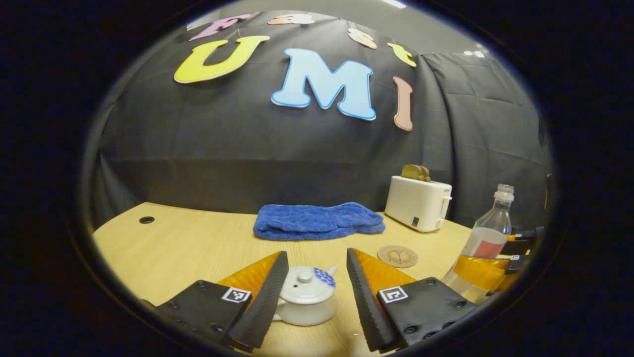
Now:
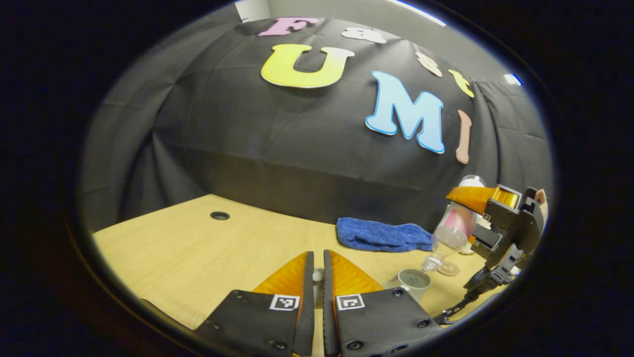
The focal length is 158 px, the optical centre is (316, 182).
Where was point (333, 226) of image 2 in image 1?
[254, 216]
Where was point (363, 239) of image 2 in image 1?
[277, 227]
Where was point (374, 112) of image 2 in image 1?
[282, 87]
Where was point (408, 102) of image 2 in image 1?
[326, 72]
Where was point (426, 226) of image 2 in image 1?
[372, 203]
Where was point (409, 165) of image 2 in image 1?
[331, 137]
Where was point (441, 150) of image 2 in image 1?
[371, 117]
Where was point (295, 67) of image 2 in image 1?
[205, 62]
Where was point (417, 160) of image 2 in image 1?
[342, 131]
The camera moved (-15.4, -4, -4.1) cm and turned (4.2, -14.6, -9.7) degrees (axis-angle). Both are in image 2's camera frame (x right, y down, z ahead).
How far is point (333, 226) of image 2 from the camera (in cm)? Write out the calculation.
Match in image 1: (254, 216)
Lens distortion: too large to triangulate
Estimated depth ≈ 54.6 cm
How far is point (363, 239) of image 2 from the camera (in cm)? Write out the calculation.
Match in image 1: (277, 227)
Lens distortion: too large to triangulate
Estimated depth ≈ 40.7 cm
